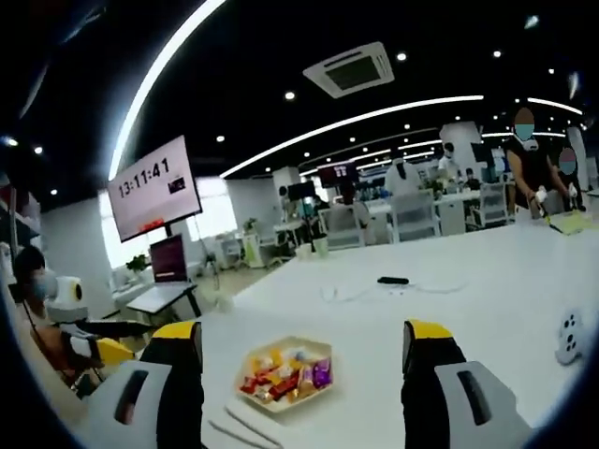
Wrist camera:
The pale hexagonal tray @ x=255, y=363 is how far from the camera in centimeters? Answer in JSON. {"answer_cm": 36.2}
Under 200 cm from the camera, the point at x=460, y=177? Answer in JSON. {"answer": false}
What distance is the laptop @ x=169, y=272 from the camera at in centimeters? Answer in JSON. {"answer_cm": 80.9}
